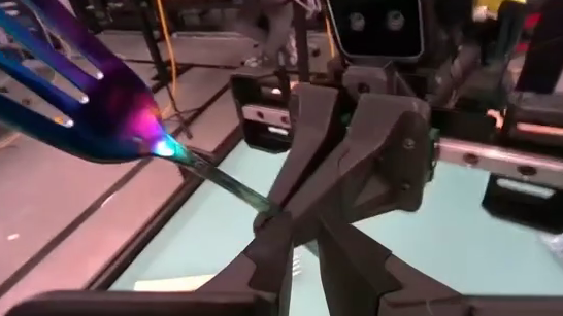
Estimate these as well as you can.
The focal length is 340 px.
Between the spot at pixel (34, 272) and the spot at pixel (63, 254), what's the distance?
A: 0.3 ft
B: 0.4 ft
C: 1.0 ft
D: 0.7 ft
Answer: B
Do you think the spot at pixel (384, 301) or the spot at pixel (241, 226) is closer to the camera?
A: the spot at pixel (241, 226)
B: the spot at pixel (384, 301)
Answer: B
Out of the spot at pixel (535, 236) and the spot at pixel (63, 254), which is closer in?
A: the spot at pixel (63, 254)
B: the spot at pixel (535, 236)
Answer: B
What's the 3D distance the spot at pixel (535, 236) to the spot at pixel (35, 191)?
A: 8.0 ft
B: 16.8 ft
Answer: A
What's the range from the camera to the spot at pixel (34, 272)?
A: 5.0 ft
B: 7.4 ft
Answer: A
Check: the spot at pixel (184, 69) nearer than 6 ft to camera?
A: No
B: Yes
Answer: A
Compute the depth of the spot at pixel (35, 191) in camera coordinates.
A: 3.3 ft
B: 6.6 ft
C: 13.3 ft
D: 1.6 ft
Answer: B
